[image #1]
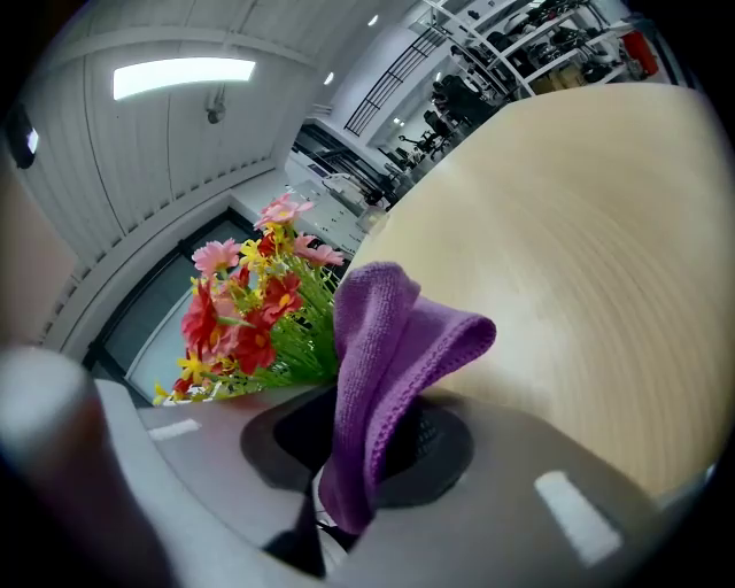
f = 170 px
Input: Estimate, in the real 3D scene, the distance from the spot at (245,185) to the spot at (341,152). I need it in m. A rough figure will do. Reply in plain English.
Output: The spot at (245,185) and the spot at (341,152) are 4.3 m apart.
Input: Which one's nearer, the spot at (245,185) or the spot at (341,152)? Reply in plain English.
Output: Of the spot at (245,185) and the spot at (341,152), the shallower in depth is the spot at (245,185).
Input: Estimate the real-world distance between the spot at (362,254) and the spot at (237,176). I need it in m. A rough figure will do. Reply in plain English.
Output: The actual distance between the spot at (362,254) and the spot at (237,176) is close to 2.9 m.
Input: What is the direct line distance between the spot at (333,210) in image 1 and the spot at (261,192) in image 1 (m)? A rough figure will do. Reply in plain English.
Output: A straight line from the spot at (333,210) in image 1 to the spot at (261,192) in image 1 would be 1.2 m long.
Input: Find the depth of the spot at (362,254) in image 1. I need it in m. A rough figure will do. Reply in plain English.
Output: Seen from the camera, the spot at (362,254) in image 1 lies at a depth of 0.8 m.
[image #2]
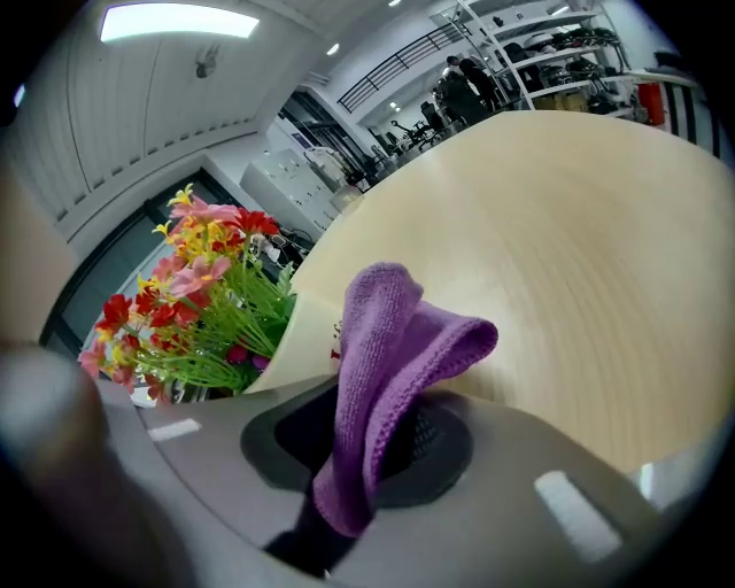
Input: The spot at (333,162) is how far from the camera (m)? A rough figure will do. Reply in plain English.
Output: The camera sees the spot at (333,162) at a depth of 2.8 m.
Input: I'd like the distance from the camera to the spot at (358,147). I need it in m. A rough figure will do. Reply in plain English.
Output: The spot at (358,147) appears at a camera distance of 5.1 m.
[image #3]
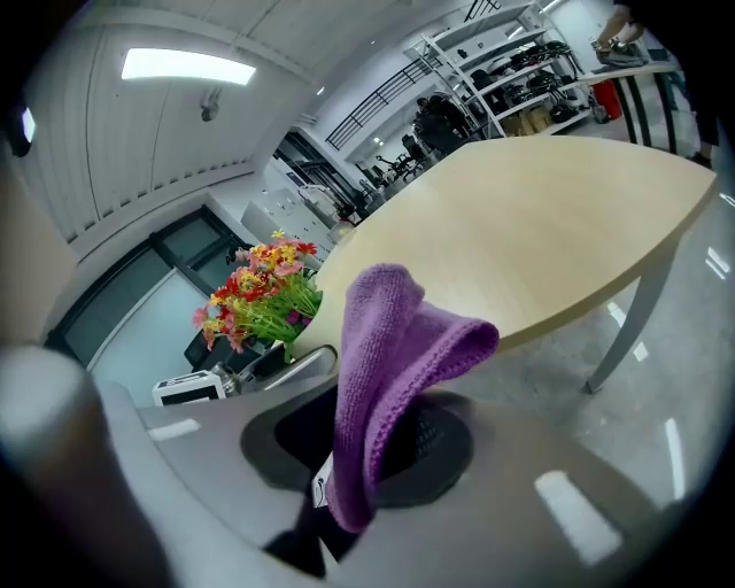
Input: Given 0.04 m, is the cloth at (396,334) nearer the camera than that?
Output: No.
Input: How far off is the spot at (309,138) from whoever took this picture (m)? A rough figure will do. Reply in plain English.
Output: The depth of the spot at (309,138) is 5.1 m.
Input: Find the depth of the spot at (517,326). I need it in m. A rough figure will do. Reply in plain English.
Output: From where the picture was taken, the spot at (517,326) is about 0.1 m away.
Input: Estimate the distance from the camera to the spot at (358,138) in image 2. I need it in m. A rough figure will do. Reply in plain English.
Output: Judging by eye, the spot at (358,138) in image 2 is 4.9 m from the camera.
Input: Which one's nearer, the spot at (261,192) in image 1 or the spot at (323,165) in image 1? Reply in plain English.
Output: Between the spot at (261,192) in image 1 and the spot at (323,165) in image 1, the one more in the foreground is the spot at (261,192) in image 1.
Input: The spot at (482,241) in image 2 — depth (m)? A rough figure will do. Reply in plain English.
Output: The camera depth at the spot at (482,241) in image 2 is 0.2 m.
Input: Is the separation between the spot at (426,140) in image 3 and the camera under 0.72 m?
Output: No.
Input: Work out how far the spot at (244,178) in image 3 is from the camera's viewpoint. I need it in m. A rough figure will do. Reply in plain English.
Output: Relative to the camera, the spot at (244,178) in image 3 sits at a depth of 2.4 m.
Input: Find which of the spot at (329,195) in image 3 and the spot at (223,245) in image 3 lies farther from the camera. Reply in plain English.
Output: Of the spot at (329,195) in image 3 and the spot at (223,245) in image 3, the more remote from the camera is the spot at (329,195) in image 3.
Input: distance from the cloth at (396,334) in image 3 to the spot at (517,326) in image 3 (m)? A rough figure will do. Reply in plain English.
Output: Taking depth into account, the cloth at (396,334) in image 3 and the spot at (517,326) in image 3 are 0.1 m apart.
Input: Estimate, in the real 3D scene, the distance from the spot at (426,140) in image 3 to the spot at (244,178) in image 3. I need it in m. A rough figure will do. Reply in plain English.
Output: The 3D distance between the spot at (426,140) in image 3 and the spot at (244,178) in image 3 comes to 3.0 m.
